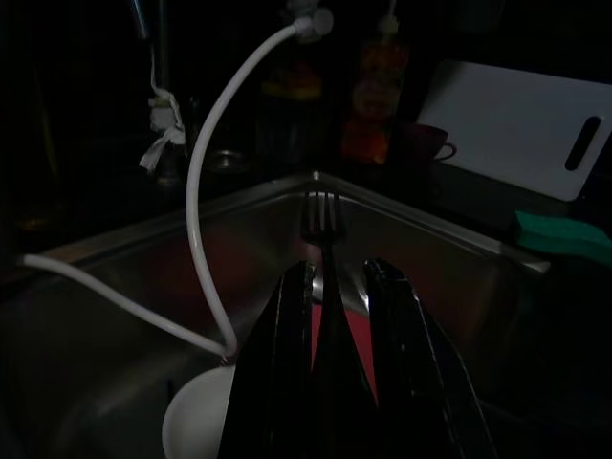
Question: Estimate how far from the lens the surface at (436, 356) is.
Answer: approximately 2.8 inches

Question: Estimate how far from the lens the surface at (441, 155) is.
Answer: approximately 28.3 inches

Question: Estimate how far from the lens the surface at (166, 195) is.
Answer: approximately 18.6 inches

Question: Estimate how far from the lens the surface at (564, 233) is.
Answer: approximately 19.3 inches

Question: Estimate how far from the lens the surface at (181, 418) is.
Answer: approximately 16.0 inches

Question: Estimate how far from the lens the surface at (80, 282) is.
Answer: approximately 14.7 inches

